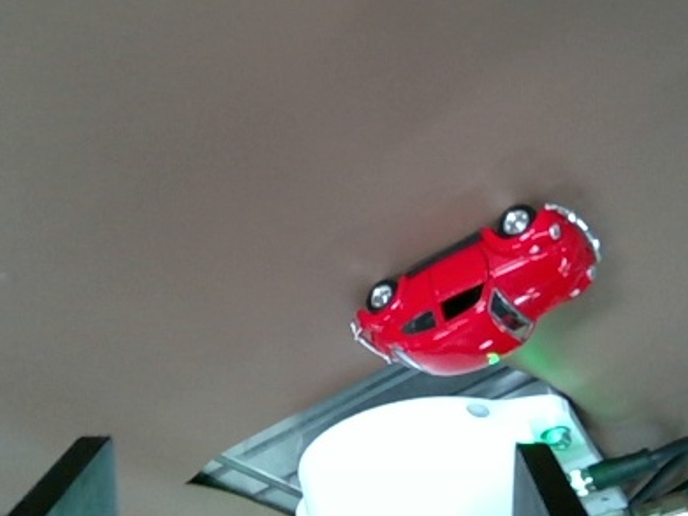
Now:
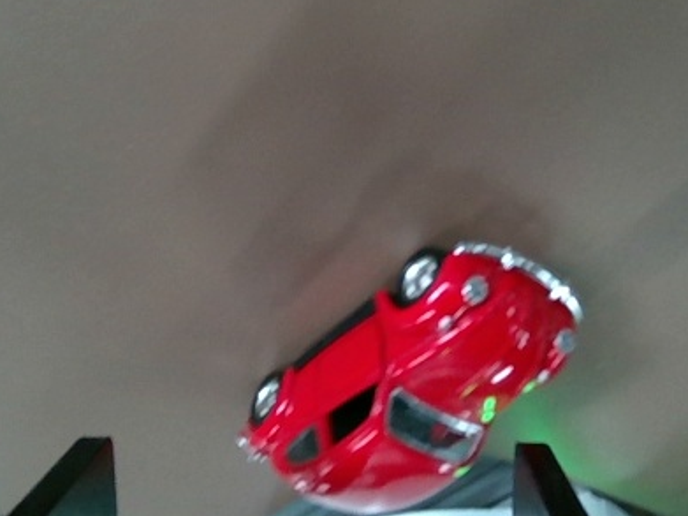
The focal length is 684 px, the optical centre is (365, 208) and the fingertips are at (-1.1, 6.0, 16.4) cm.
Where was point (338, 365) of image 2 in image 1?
[450, 272]
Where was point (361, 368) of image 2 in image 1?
[471, 274]
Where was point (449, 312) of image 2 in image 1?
[538, 243]
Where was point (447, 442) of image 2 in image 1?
[515, 327]
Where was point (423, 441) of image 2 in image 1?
[504, 323]
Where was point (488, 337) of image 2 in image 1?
[555, 262]
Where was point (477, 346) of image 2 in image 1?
[546, 268]
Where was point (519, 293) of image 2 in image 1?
[575, 239]
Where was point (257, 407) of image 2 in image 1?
[372, 301]
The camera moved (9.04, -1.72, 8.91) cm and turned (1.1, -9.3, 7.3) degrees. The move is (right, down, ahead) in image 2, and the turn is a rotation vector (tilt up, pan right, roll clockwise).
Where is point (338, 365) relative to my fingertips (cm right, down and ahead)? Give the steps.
In image 1: (450, 272)
Lens distortion: small
With the camera's turn undone = (450, 272) rotated by (-1.1, 9.3, -7.3) degrees = (575, 269)
Shift in x = 575 − 338 = 237 px
Pixels from centre = 575 − 365 = 210 px
Depth = (focal length × move right − pixels from centre × move ahead) ÷ shift = (684 × 9.04 − 210 × 8.91) ÷ 237 = (6183.36 − 1871.1) ÷ 237 = 4312.26 ÷ 237 = 18.2 cm
Right of the camera = (x − centre x) × depth ÷ focal length = (338 − 365) × 18.2 ÷ 684 = -0.7 cm
Down from the camera = (y − centre y) × depth ÷ focal length = (365 − 208) × 18.2 ÷ 684 = 4.2 cm
From the fingertips = (right, down, depth) − fingertips = (-0.7, 4.2, 18.2) − (-1.1, 6.0, 16.4) = (0.4, -1.8, 1.8) cm
Would the fingertips close on that exact spot? no
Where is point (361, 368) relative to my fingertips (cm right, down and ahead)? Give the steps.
In image 1: (471, 274)
Lens distortion: small
With the camera's turn undone = (471, 274) rotated by (-1.1, 9.3, -7.3) degrees = (598, 268)
Shift in x = 598 − 361 = 237 px
Pixels from centre = 598 − 365 = 233 px
Depth = (focal length × move right − pixels from centre × move ahead) ÷ shift = (684 × 9.04 − 233 × 8.91) ÷ 237 = (6183.36 − 2076.03) ÷ 237 = 4107.33 ÷ 237 = 17.3 cm
Right of the camera = (x − centre x) × depth ÷ focal length = (361 − 365) × 17.3 ÷ 684 = -0.1 cm
Down from the camera = (y − centre y) × depth ÷ focal length = (368 − 208) × 17.3 ÷ 684 = 4.0 cm
From the fingertips = (right, down, depth) − fingertips = (-0.1, 4.0, 17.3) − (-1.1, 6.0, 16.4) = (1.0, -2.0, 0.9) cm
Would the fingertips close on that exact spot? maybe
